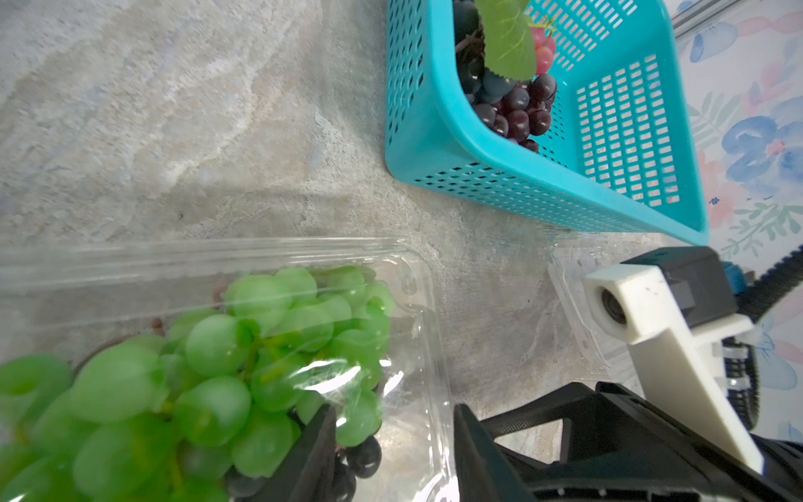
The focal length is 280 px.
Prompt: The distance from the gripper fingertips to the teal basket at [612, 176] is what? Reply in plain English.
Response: The Euclidean distance from the gripper fingertips to the teal basket at [612, 176] is 37.6 cm.

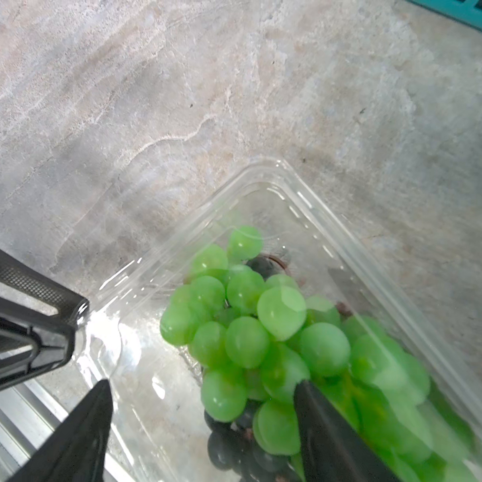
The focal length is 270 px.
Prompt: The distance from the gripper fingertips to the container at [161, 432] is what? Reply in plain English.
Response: The Euclidean distance from the gripper fingertips to the container at [161, 432] is 12.0 cm.

